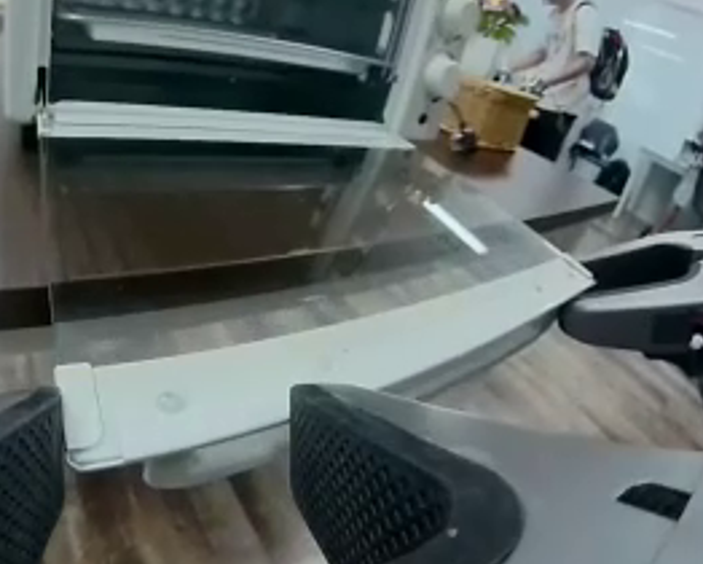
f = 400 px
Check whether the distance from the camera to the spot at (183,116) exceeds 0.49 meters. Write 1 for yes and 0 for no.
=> 0
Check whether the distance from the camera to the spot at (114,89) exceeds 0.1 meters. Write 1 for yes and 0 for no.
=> 1
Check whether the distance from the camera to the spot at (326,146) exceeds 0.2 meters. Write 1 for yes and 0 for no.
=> 1
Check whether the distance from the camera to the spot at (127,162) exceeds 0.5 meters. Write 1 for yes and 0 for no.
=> 0
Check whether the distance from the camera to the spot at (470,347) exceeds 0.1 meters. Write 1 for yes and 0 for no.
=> 1
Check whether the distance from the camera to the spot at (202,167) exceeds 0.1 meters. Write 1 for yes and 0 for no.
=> 1
